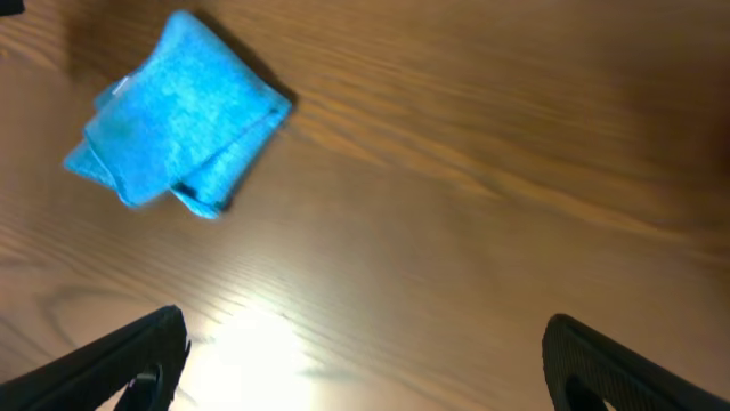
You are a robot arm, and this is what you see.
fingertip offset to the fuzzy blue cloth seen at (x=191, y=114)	Left: 14.3 cm, up: 1.2 cm, forward: 23.6 cm.
